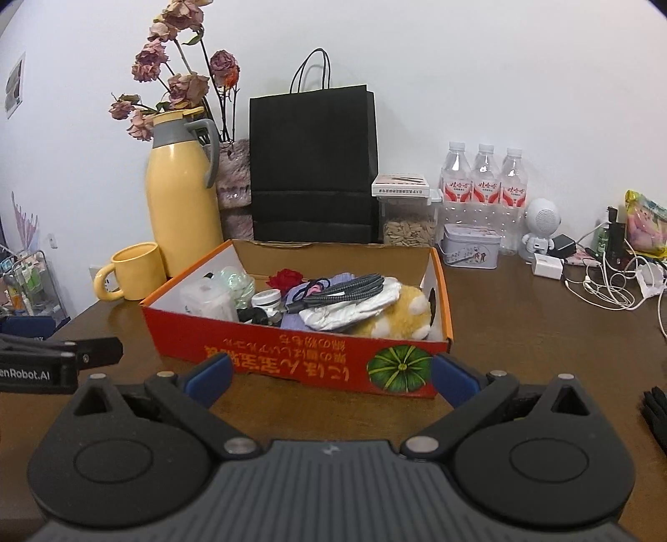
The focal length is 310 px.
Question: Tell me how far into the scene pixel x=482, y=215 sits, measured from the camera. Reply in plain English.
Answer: The range from the camera to pixel x=482, y=215 is 572 millimetres.

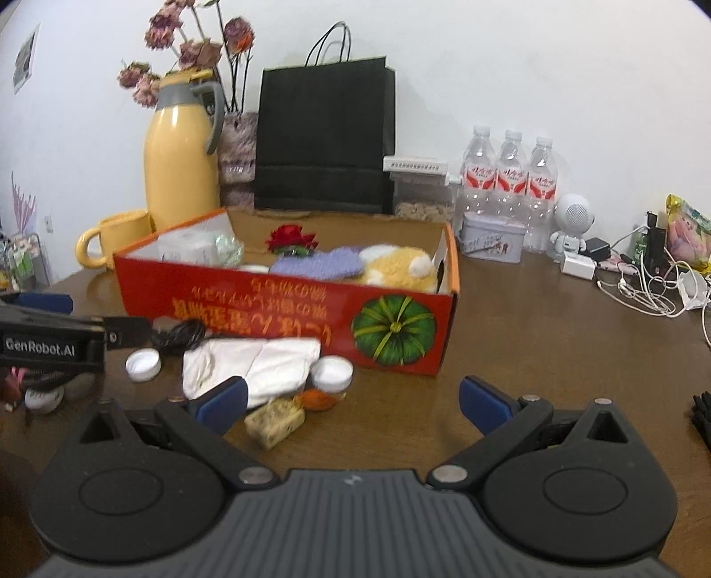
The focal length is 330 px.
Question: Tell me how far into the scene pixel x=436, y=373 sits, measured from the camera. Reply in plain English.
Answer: The range from the camera to pixel x=436, y=373 is 239 millimetres.

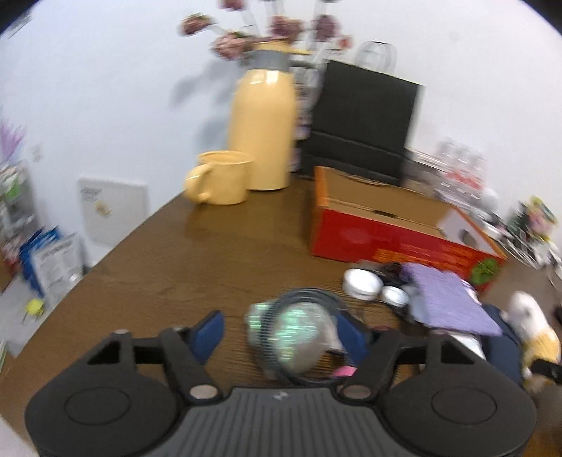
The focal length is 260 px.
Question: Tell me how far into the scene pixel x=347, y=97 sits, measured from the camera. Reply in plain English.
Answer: The range from the camera to pixel x=347, y=97 is 542 millimetres.

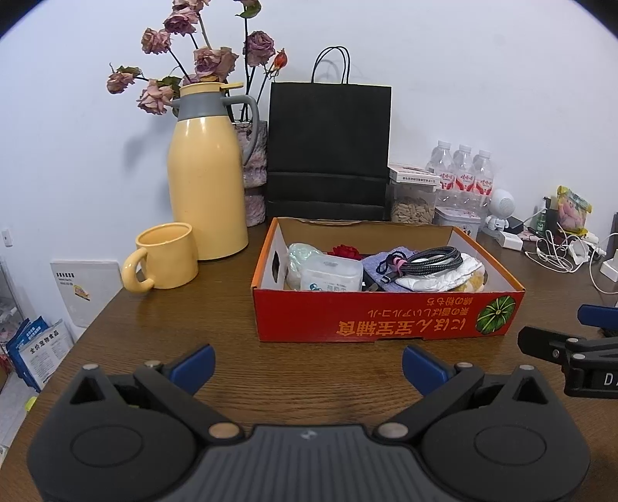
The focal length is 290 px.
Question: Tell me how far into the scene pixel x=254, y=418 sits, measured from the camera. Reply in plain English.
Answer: The range from the camera to pixel x=254, y=418 is 229 millimetres.

